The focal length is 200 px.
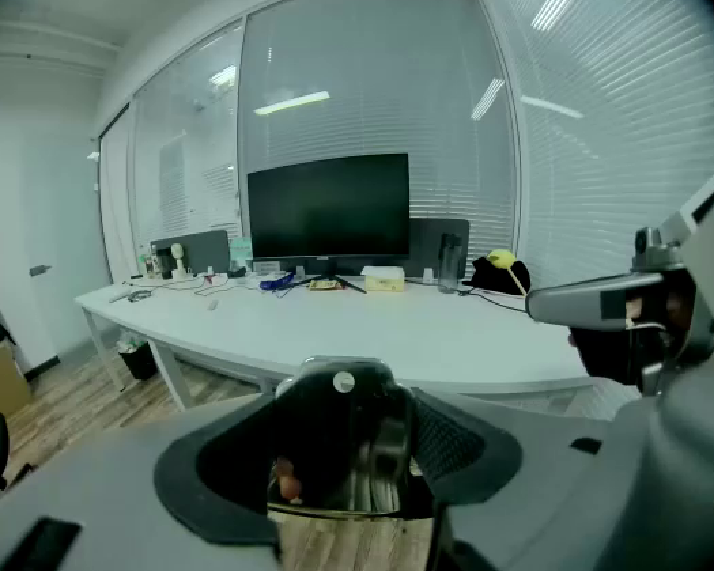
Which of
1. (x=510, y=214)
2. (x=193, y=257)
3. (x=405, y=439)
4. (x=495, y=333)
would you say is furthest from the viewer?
(x=193, y=257)

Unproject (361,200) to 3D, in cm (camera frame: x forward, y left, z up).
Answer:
(66.8, -1.6, 28.7)

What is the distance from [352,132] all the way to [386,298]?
2.270 feet

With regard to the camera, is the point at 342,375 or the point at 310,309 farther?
the point at 310,309

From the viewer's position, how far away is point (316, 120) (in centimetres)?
74.9

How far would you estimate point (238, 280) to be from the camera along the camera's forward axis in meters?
0.820

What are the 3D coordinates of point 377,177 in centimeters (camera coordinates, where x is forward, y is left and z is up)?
(64.3, -7.1, 36.0)

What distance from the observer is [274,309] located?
0.559 m

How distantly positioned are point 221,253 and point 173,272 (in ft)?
1.240

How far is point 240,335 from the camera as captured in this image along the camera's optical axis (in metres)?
0.420

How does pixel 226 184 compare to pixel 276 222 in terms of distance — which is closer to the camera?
pixel 276 222

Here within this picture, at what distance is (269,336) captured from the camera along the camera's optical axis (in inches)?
16.56

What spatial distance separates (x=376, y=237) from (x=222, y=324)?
54.1 cm

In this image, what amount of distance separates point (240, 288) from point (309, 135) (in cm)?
72.1

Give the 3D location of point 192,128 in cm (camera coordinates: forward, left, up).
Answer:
(83.5, 95.1, 95.5)

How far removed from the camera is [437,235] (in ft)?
2.464

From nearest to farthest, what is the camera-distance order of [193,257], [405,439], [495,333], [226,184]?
[405,439], [495,333], [226,184], [193,257]

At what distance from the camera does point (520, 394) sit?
10.55 inches

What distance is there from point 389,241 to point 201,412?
0.679 m

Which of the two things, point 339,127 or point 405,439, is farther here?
point 339,127

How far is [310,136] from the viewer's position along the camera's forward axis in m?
0.771

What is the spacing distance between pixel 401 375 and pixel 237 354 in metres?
0.310

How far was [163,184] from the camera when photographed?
37.92 inches
